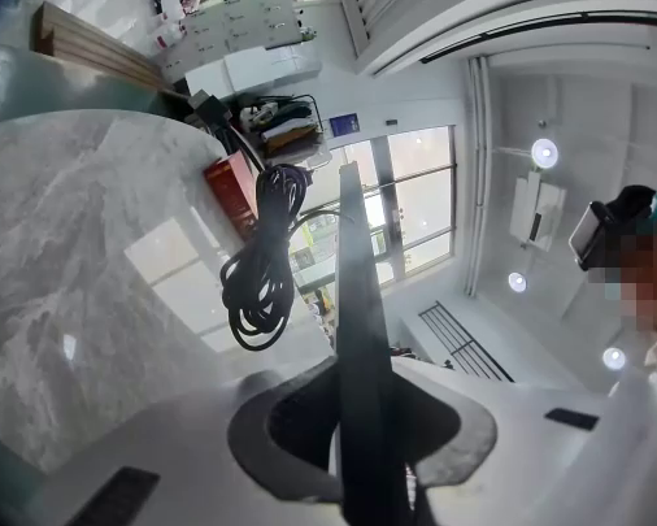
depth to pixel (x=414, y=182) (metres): 3.73
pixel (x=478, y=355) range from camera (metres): 3.74
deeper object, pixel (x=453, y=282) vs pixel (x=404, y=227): pixel (x=453, y=282)
